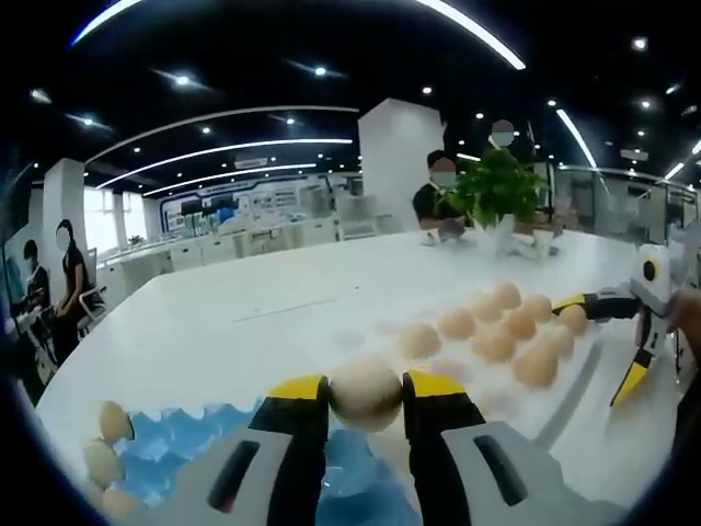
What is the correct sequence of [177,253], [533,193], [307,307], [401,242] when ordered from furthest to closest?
[177,253] → [401,242] → [533,193] → [307,307]

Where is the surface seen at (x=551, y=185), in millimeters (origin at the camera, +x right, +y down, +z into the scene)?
(1571, -670, 1334)

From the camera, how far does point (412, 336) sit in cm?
20.4

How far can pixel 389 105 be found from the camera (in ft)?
9.112

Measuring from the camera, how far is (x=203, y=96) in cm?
207.6

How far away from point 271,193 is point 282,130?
143.0cm

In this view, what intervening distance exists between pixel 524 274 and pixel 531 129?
162.1cm

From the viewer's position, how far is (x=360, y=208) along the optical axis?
3.024m

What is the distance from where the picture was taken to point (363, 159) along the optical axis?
12.147 feet

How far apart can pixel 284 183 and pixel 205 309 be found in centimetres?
499.2

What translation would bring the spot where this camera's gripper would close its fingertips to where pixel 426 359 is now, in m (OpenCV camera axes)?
(0.062, 0.032, 0.065)

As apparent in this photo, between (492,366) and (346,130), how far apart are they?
502.3 cm

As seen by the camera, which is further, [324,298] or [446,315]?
[324,298]

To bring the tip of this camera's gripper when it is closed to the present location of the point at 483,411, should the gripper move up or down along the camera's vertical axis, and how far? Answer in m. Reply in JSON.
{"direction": "down", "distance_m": 0.049}

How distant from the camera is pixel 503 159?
544 millimetres

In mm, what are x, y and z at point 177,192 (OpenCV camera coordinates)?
(-4238, -1749, 3975)

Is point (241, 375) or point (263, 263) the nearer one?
point (241, 375)

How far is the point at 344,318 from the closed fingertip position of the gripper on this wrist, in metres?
0.227

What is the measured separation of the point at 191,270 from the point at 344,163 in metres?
4.848

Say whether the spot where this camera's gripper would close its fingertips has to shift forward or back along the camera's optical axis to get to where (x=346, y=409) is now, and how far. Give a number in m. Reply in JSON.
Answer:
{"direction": "back", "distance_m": 0.032}

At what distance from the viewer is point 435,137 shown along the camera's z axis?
317.4 centimetres

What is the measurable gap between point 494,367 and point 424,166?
3545 millimetres

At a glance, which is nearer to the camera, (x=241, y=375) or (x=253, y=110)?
(x=241, y=375)

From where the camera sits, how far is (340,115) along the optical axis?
374.0 centimetres

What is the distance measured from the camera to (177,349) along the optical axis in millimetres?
257

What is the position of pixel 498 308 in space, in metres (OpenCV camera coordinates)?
(0.169, 0.050, 0.244)

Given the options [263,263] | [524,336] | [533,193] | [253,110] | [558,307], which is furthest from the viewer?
[253,110]
